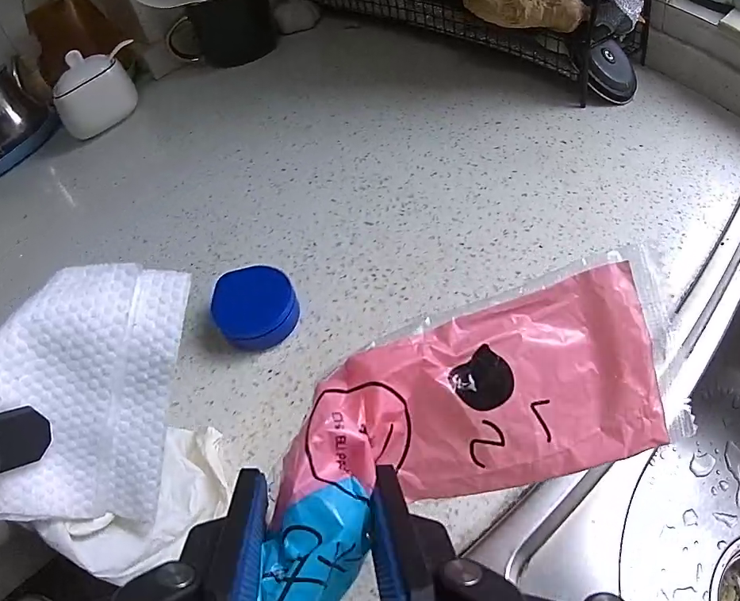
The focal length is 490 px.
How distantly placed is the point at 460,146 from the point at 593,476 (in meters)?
0.22

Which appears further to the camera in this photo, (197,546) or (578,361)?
(578,361)

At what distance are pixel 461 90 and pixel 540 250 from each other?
17.6cm

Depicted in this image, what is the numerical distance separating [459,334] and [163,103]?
44.3 centimetres

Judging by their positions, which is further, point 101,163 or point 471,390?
point 101,163

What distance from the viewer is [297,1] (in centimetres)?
46.0

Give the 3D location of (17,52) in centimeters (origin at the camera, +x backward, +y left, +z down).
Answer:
(-43.0, 42.9, -33.7)

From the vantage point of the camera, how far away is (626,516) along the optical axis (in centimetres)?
16.8

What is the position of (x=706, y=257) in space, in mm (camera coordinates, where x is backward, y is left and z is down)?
(-237, -202, -32)

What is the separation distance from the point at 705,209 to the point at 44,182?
555mm

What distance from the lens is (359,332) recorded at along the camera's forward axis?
234 millimetres

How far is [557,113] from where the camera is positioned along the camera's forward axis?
0.33 metres

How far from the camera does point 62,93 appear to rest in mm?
364

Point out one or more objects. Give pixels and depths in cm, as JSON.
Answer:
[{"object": "pink-and-blue plastic bag", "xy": [511, 388], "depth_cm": 9.9}, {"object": "blue cap", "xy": [255, 306], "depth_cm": 23.0}]

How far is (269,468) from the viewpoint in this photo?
197mm

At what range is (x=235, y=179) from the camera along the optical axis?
1.061 feet

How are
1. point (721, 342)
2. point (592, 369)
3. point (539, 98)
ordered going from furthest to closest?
point (539, 98) > point (721, 342) > point (592, 369)

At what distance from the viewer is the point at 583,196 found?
0.898ft
